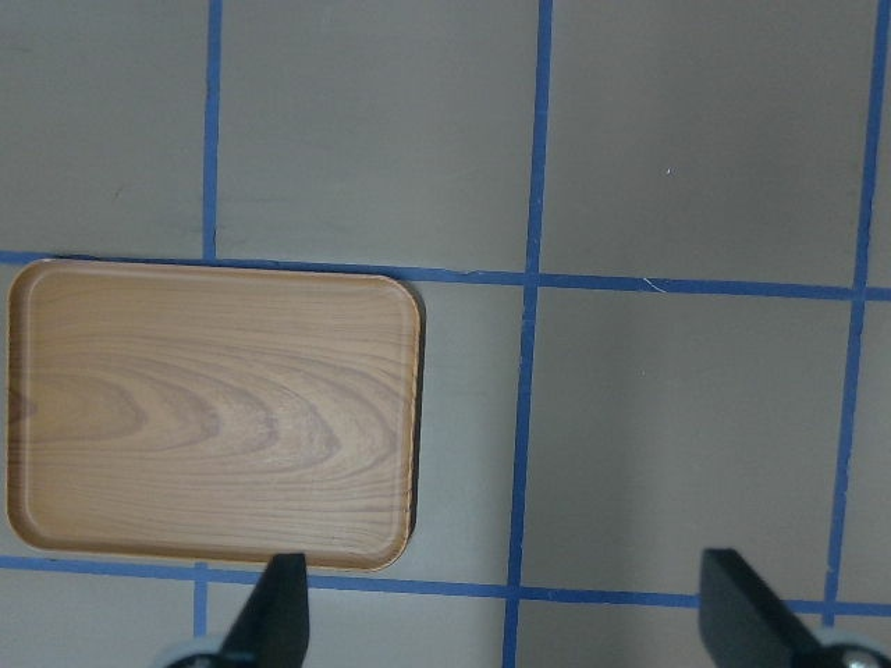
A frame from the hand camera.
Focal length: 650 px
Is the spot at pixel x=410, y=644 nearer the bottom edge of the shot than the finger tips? Yes.
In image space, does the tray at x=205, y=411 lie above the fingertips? Yes.
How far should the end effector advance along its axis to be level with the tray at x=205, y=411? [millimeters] Close to 332mm.
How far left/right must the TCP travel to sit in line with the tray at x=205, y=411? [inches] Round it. Close to 8in to the left.
